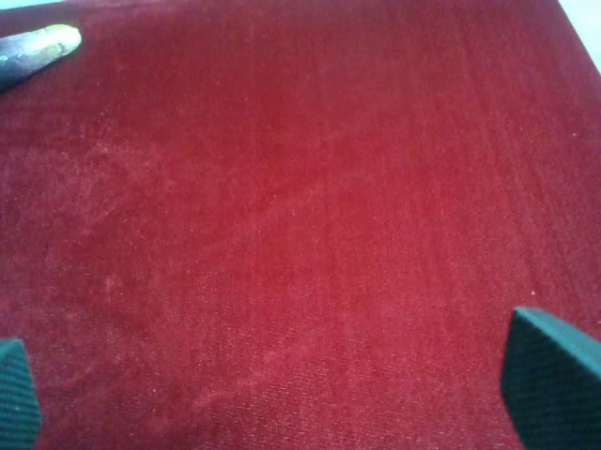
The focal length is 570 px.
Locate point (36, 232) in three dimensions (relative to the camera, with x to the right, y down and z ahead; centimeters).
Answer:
(-19.5, -0.4, 41.9)

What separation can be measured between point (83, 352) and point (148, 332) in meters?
0.041

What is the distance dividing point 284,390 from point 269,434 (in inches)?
1.04

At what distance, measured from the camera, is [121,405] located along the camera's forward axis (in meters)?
0.344

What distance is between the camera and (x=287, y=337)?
1.186 ft

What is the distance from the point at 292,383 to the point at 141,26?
38.6 centimetres

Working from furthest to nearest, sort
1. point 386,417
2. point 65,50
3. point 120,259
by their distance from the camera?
point 65,50 → point 120,259 → point 386,417

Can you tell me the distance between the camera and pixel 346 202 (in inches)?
16.57

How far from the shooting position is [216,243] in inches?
15.97

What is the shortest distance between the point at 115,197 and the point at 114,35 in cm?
20.0

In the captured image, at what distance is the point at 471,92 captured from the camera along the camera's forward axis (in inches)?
19.02

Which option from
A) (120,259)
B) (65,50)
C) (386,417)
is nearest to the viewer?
(386,417)

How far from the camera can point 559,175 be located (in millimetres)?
427

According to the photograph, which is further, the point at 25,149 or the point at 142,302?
the point at 25,149

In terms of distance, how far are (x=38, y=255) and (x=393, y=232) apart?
0.249 metres

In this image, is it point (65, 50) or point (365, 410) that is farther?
point (65, 50)

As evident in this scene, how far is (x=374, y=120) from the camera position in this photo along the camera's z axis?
18.44 inches

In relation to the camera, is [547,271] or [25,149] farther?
[25,149]

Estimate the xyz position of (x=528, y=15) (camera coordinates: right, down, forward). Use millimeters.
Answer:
(206, -207, 541)

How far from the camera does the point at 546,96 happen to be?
47.7cm

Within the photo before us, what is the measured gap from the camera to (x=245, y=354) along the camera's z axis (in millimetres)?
357

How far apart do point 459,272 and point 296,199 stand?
5.03 inches

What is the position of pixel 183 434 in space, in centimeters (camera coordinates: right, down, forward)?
(-7.0, 11.3, 33.2)
